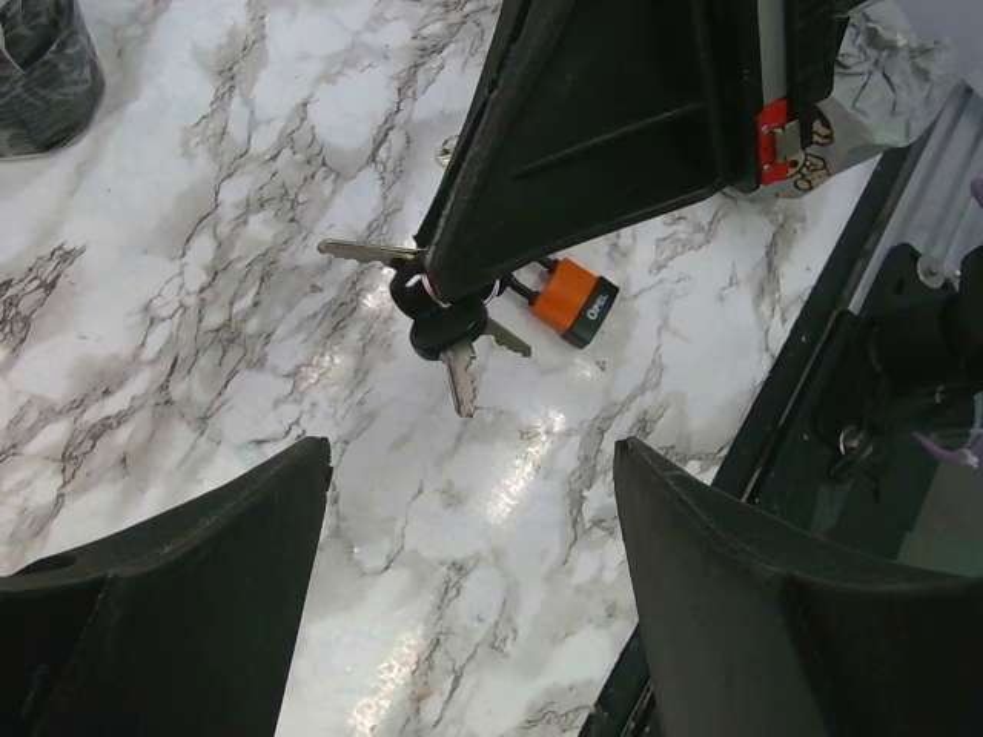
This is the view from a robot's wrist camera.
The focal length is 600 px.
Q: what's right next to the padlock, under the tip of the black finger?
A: a bunch of keys with black heads is next to the padlock.
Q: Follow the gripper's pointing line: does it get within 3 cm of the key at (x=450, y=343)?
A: yes
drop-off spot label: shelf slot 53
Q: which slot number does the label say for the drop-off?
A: slot 53
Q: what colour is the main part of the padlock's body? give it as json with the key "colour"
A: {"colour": "orange"}
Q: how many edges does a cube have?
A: 12 edges
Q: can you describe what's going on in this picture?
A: a black gripper is seen over a white tabletop with grey marble-like veins, with a bunch of keys and a small padlock by one of its fingers. there's a dark plastic-looking container in the top left corner and some crumpled paper-like wrapping at the top right. past the table's dark edge on the right there's some black equipment.
